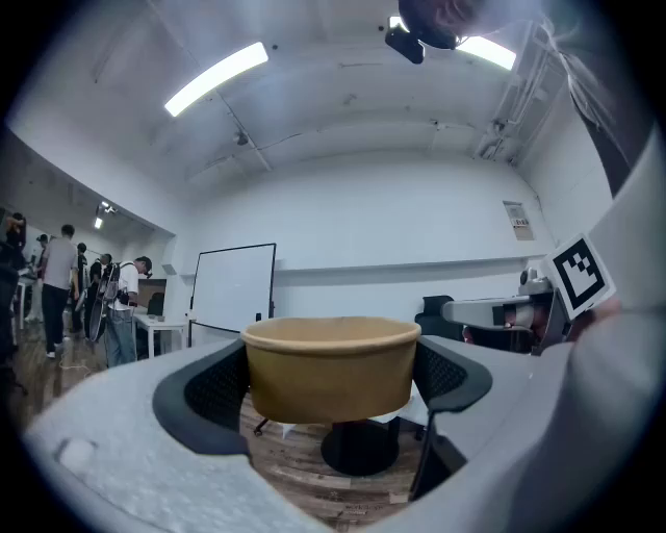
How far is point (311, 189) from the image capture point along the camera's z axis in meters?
1.861

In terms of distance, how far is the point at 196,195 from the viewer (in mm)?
2291

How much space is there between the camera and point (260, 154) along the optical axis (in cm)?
182.1

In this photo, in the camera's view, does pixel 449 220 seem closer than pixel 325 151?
Yes

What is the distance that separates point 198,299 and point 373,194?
2.459 m

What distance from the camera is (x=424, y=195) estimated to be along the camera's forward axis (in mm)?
1582

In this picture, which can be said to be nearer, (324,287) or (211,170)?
(324,287)

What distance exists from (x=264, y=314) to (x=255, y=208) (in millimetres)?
1440

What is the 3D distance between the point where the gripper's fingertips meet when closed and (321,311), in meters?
1.544

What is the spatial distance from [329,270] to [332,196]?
88.3cm

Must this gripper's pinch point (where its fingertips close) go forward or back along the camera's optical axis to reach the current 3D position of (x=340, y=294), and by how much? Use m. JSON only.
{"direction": "forward", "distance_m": 1.485}

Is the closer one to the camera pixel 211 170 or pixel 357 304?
pixel 357 304

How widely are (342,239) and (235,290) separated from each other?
124.8cm

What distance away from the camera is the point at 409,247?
4.797ft

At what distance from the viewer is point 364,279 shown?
1586mm

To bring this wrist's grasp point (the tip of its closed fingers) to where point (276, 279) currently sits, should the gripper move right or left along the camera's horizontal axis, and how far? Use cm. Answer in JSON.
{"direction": "left", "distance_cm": 67.2}

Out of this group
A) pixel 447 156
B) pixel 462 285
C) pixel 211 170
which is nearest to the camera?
pixel 462 285

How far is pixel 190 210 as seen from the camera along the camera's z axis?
220.7 cm

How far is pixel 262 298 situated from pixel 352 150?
7.203ft

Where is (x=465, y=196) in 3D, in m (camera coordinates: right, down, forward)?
(1.620, -0.840, 1.489)

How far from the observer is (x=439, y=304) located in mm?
1254

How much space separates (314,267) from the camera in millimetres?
1578

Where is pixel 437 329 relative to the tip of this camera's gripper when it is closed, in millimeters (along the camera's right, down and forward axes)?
(904, 512, 1055)

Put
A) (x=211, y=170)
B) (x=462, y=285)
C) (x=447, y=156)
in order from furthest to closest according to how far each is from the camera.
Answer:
1. (x=211, y=170)
2. (x=447, y=156)
3. (x=462, y=285)

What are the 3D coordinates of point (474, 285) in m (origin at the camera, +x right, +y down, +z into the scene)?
(1.506, 0.225, 1.338)

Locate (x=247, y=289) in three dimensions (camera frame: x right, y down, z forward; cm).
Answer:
(-86.7, 25.4, 145.9)

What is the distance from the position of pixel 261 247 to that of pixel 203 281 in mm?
937
